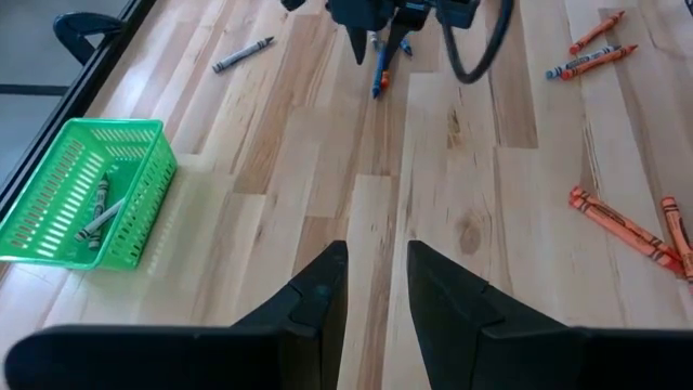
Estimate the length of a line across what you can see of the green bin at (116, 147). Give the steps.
True size ≈ 15.1 cm
Opposite edges: (86, 268), (90, 120)
Size in pixels = sqrt((90 - 86)^2 + (268 - 120)^2) = 148 px
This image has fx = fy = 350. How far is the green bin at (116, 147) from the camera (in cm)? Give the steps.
Depth = focal length * true size / size in pixels = 350 * 15.1 / 148 = 35.7 cm
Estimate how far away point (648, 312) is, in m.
0.264
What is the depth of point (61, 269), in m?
0.343
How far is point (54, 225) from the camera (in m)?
0.343
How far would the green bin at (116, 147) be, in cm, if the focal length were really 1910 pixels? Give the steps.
Depth = focal length * true size / size in pixels = 1910 * 15.1 / 148 = 194.9 cm
